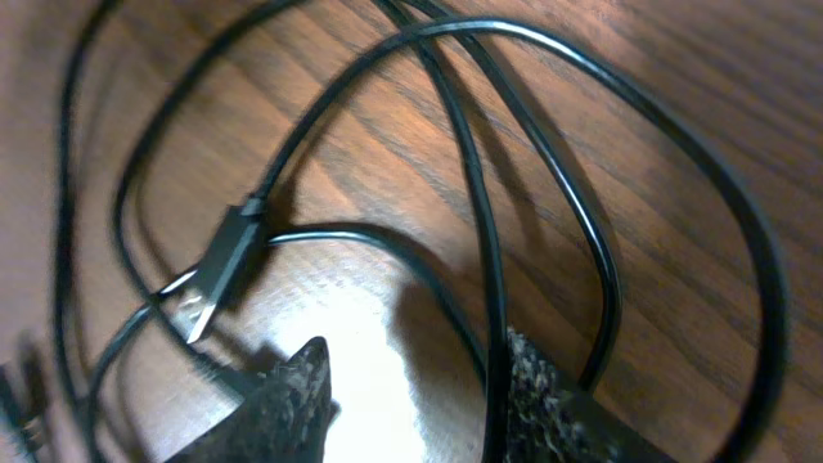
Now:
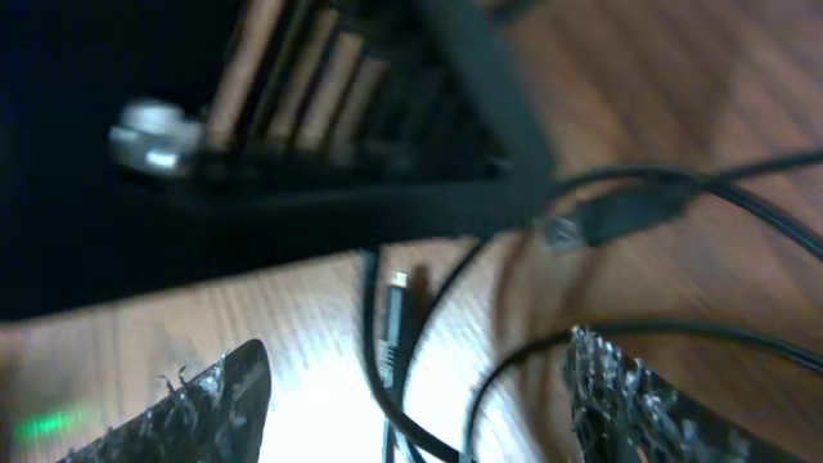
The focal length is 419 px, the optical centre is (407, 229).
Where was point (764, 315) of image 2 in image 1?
[459, 261]
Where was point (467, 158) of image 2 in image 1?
moved
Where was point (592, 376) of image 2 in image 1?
on the gripper
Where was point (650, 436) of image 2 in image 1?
on the gripper
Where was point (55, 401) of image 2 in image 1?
out of view
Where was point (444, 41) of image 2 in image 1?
moved
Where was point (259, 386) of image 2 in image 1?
on the gripper
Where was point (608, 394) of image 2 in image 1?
on the gripper
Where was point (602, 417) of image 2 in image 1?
on the gripper
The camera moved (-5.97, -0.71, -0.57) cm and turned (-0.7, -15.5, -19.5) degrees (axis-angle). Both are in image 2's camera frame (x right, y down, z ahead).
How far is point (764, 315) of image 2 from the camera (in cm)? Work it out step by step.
Same point in image 1: (459, 261)
Lens distortion: small
Corrected for the turn = (459, 261) rotated by (0.7, 15.5, 19.5) degrees = (564, 295)
Disparity in x = 564 - 764 = -200 px
Pixels from centre = 564 - 407 = 157 px
Depth = (focal length * move right - pixels from centre * move ahead) / disparity = (419 * (-5.97) - 157 * (-0.57)) / (-200) = (-2501.43 - (-89.49)) / (-200) = -2411.94 / (-200) = 12.1 cm
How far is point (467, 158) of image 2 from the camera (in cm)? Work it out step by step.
Same point in image 1: it moved, so can't triangulate
Depth ≈ 6.4 cm
